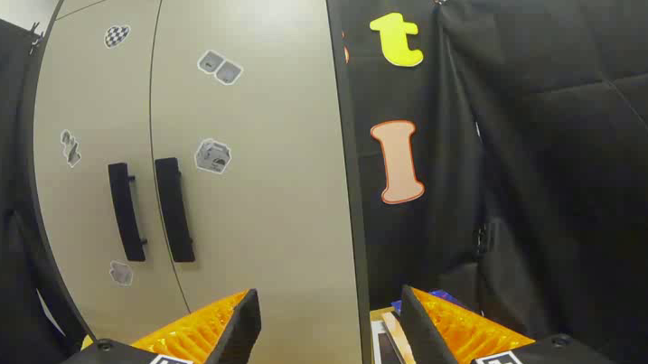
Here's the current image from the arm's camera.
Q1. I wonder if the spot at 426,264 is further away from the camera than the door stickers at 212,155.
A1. Yes.

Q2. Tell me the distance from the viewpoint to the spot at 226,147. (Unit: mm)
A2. About 340 mm.

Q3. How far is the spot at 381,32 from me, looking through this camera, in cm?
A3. About 95.3 cm.

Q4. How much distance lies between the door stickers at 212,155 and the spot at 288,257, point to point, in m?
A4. About 0.175 m.

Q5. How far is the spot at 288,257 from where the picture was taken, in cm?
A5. About 36.4 cm.

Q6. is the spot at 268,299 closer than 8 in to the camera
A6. No.

